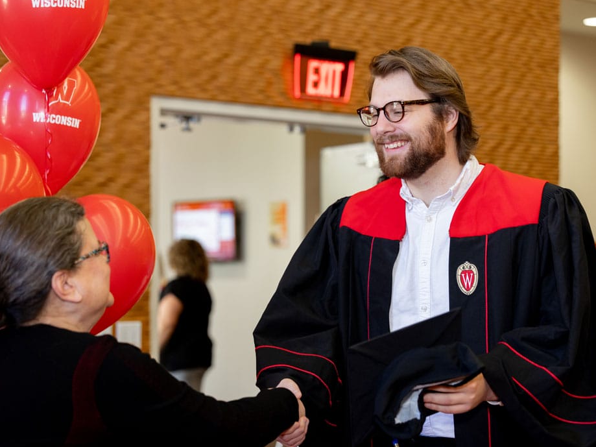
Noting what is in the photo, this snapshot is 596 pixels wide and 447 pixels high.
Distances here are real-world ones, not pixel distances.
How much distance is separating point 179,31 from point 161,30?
0.35ft

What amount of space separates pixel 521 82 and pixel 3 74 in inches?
167

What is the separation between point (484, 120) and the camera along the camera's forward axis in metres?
5.68

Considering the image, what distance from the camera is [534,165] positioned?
588cm

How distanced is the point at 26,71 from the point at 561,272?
5.46 feet

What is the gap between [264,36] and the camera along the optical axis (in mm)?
4756

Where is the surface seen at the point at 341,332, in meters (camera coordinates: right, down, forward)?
(0.12, 0.31, 2.25)

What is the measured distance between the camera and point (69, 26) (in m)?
2.35

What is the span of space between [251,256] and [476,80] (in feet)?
11.0

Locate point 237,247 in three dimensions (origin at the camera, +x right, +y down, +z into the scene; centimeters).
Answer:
(-63, 25, 827)

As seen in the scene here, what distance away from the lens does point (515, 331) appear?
1989 mm

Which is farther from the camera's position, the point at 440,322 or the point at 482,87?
the point at 482,87

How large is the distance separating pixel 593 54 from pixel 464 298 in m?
6.17

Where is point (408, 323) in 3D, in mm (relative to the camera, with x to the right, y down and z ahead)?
(304, 274, 2154)

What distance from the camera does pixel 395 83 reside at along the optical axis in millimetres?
2256

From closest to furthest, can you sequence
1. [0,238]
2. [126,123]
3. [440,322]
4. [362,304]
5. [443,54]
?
[0,238] → [440,322] → [362,304] → [126,123] → [443,54]

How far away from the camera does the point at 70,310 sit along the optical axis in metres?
1.60

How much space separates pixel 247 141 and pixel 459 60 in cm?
315

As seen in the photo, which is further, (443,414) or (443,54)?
(443,54)

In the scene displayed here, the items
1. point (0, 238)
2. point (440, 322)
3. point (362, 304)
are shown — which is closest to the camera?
point (0, 238)

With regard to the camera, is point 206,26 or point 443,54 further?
point 443,54

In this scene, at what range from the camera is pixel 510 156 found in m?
5.78

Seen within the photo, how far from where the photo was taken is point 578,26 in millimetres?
7002
